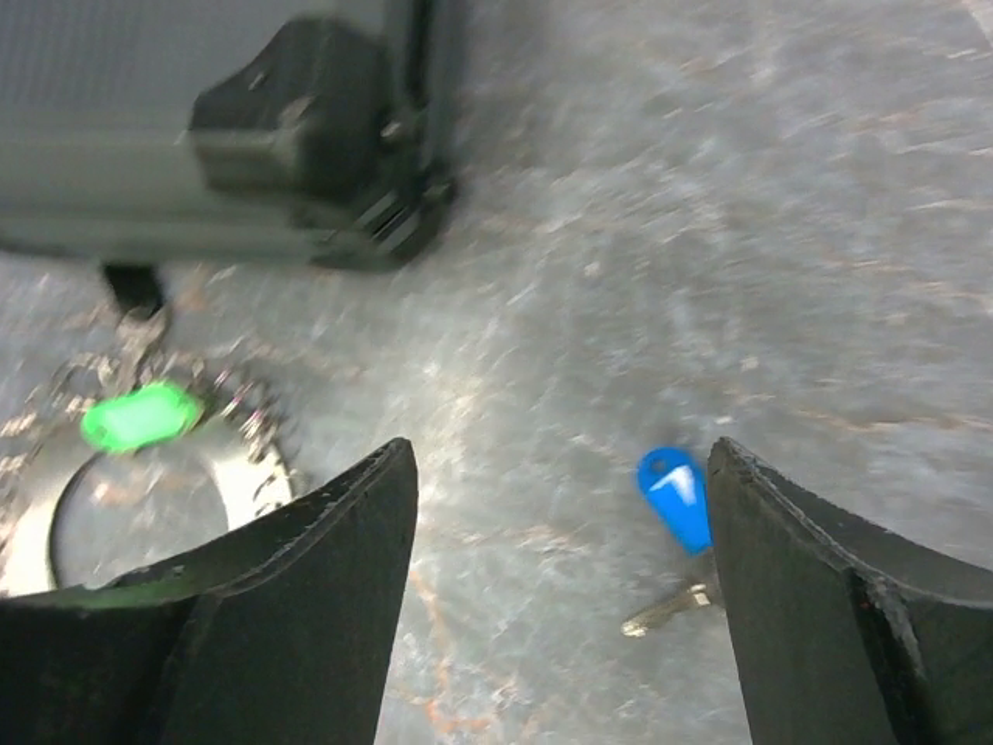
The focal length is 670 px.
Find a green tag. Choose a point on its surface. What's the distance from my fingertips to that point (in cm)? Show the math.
Where the fingertips would meet: at (560, 450), depth ≈ 15.0 cm
Green tag: at (152, 415), depth ≈ 27.5 cm
Forward = object depth − fingertip depth = 27.5 − 15.0 = 12.5 cm
Right of the fingertips ≈ -17.0 cm
Down from the fingertips ≈ 0.0 cm
Straight-line distance = √(forward² + right² + down²) = √(12.5² + (-17.0)² + 0.0²) = 21.1 cm
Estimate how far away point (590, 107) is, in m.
0.285
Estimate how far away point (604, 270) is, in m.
0.273
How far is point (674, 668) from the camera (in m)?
0.247
